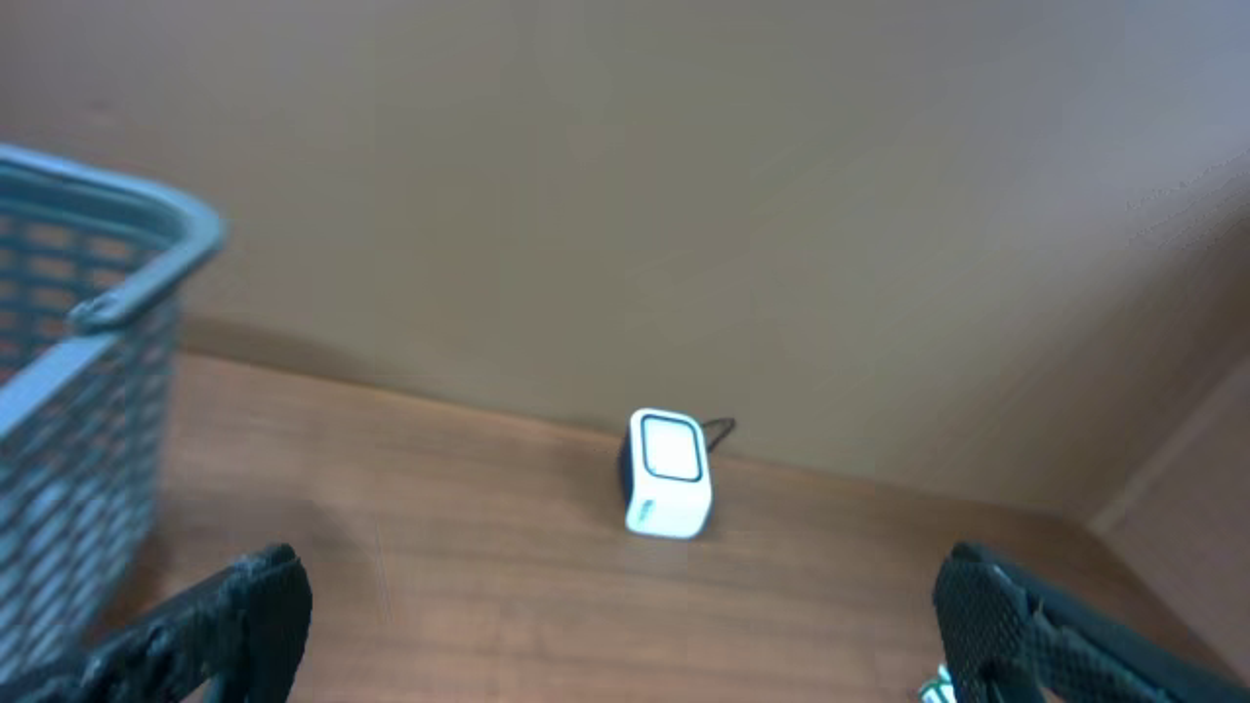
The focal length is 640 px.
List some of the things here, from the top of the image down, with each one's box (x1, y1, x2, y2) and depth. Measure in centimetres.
blue-gray plastic basket: [0, 145, 223, 680]; 42.3 cm
white cube device: [619, 408, 713, 539]; 68.5 cm

